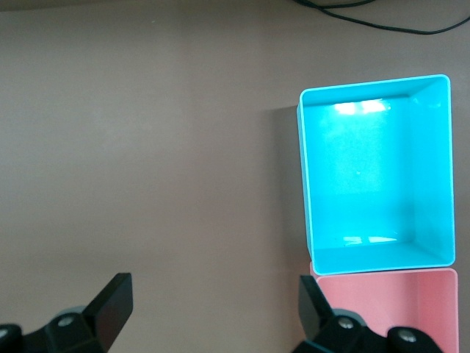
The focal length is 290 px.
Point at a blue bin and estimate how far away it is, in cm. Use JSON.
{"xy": [376, 139], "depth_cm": 55.3}
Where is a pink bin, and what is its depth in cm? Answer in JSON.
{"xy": [416, 298], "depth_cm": 57.3}
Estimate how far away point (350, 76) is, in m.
0.542
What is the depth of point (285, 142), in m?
0.563
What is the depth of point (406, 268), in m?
0.489
